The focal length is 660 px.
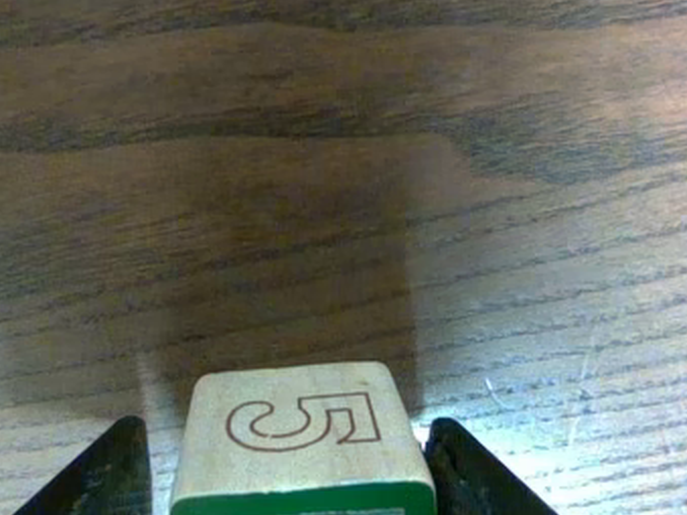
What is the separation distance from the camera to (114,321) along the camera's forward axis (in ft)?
0.316

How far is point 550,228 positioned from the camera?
100mm

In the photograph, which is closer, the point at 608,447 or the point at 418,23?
the point at 418,23

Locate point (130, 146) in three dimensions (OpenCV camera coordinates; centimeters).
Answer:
(-3.0, -1.6, 8.9)

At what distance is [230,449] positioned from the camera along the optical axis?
0.270 feet

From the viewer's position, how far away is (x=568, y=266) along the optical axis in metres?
0.102

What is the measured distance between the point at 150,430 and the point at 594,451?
0.234 feet

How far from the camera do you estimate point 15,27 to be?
0.272ft

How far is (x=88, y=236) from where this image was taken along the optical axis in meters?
0.092

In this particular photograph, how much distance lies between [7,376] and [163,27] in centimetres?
5.7

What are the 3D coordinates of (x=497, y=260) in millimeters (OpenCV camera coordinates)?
(23, 0, 101)

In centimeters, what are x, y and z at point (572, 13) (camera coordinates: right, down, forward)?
(3.1, -3.3, 9.1)

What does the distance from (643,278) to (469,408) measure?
0.108ft

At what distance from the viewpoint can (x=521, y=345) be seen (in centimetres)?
10.5

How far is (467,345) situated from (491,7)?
0.049 m

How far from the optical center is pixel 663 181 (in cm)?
10.0

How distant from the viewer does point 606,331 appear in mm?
106

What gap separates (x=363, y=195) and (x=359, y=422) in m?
0.031

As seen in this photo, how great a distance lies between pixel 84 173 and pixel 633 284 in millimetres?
83

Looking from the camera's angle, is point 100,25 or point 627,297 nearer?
point 100,25

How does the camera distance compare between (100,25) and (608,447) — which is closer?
(100,25)
